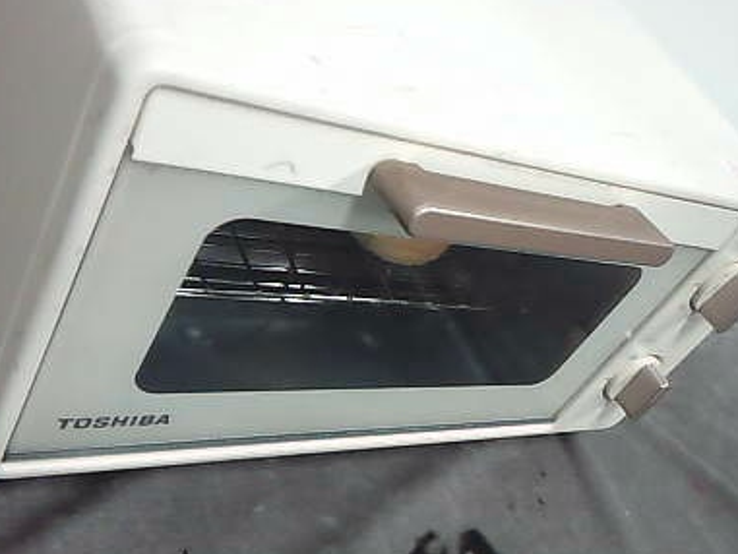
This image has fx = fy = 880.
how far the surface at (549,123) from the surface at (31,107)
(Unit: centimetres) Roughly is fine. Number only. 18
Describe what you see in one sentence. A Toshiba toaster oven with its door closed sits on a dark grey surface, with a wire rack visible through its window and control knobs on the right.
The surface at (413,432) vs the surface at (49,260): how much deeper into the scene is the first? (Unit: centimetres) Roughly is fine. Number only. 18
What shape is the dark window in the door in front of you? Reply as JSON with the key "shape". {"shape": "rectangle with rounded corners"}
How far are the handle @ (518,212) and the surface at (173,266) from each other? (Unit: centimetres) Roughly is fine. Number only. 11
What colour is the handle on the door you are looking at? The handle is brown.
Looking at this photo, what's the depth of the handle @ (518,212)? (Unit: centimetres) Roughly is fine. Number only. 30
